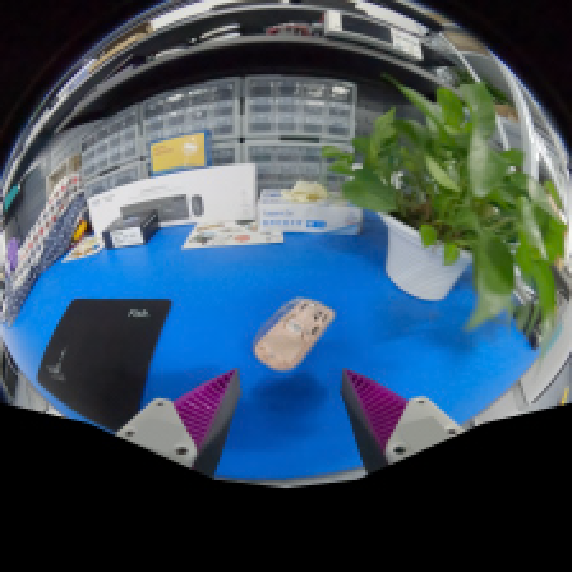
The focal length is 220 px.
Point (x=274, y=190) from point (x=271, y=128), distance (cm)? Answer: 16.5 cm.
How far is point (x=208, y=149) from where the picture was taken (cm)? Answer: 42.8 cm.
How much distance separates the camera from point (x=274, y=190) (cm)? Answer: 50.9 cm.
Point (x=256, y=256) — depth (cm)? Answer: 39.9 cm.
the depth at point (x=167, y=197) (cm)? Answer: 47.1 cm.
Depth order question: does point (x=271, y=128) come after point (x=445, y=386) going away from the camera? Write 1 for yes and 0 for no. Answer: 1
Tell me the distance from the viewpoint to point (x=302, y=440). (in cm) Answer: 16.2 cm.
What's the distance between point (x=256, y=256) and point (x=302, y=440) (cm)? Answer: 31.0 cm.
